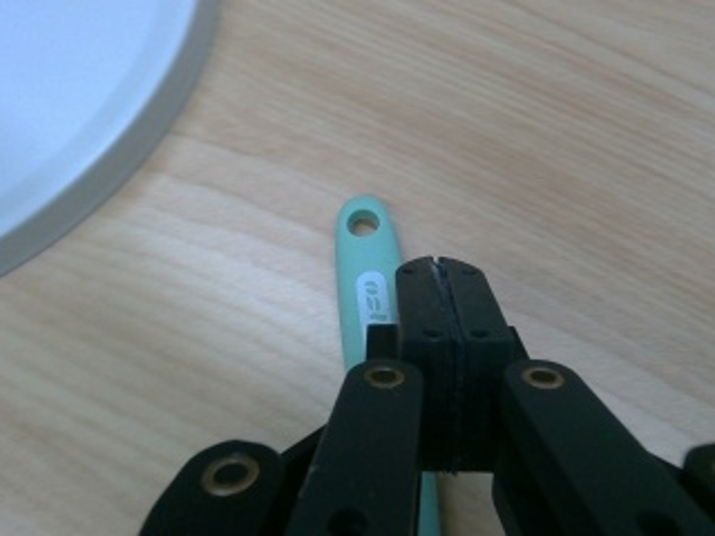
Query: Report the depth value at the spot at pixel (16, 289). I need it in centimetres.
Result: The camera is 13.5 cm from the spot at pixel (16, 289).
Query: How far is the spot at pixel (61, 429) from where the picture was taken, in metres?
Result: That's 0.119 m.
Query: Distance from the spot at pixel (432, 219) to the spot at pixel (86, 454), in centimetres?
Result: Straight line: 10.0 cm.
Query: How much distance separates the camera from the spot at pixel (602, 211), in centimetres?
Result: Close to 12.3 cm.
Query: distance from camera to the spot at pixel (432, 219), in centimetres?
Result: Estimated at 12.8 cm.
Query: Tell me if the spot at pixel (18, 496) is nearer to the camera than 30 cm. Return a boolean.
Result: true
